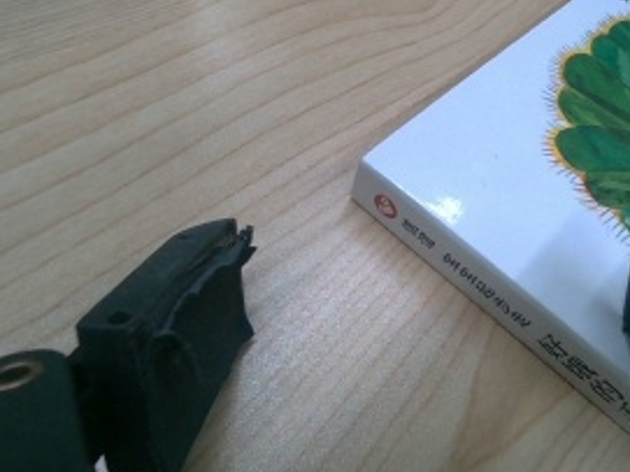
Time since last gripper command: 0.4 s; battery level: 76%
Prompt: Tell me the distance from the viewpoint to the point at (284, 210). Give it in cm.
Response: 12.2 cm

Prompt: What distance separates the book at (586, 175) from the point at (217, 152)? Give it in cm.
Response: 9.1 cm

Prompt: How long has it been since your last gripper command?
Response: 0.4 s

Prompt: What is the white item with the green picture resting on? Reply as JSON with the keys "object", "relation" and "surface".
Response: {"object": "book", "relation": "on", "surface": "wooden table"}

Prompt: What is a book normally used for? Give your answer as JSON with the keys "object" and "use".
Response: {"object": "book", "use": "reading"}

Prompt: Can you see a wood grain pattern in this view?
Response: Yes, you can.

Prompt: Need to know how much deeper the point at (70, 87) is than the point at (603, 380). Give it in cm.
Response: 3.5 cm

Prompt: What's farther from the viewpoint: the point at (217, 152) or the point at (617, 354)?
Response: the point at (217, 152)

